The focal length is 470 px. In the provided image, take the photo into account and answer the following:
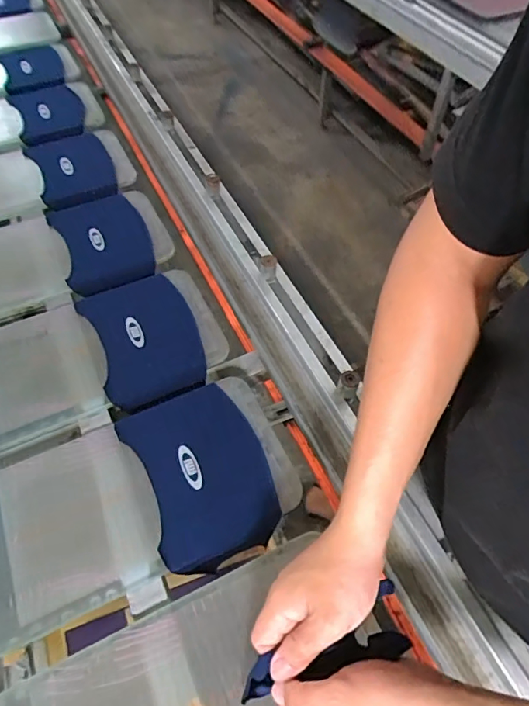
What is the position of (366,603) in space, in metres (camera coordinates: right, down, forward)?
(0.078, 0.191, 0.355)

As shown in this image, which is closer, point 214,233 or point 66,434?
point 66,434

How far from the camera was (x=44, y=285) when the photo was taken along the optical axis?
731mm

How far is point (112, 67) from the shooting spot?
42.00 inches

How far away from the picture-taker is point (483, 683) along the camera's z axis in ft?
1.46

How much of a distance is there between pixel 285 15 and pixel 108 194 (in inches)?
74.32

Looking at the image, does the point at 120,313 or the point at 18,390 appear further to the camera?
the point at 120,313

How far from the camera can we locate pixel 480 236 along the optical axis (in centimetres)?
31.2

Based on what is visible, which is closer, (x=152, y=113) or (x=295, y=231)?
(x=152, y=113)

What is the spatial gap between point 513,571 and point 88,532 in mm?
435

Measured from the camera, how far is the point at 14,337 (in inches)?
27.00

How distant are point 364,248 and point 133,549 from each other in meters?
1.79

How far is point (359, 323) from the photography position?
1.68 m

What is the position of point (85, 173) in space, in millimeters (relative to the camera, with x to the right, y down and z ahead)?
(-344, -345, 894)

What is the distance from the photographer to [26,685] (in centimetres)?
44.7

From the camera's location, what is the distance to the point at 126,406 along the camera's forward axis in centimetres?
64.7

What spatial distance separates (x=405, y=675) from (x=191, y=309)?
533 mm

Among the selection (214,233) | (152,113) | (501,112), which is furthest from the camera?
(152,113)

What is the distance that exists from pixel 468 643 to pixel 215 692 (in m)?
0.25

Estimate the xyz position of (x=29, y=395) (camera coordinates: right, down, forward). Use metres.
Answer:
(-0.318, 0.057, 0.629)

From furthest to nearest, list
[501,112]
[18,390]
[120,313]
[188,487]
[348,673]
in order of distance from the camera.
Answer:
[120,313] > [18,390] > [188,487] > [348,673] > [501,112]

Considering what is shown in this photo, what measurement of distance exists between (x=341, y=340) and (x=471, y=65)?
0.90 m

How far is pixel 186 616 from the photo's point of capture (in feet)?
1.57
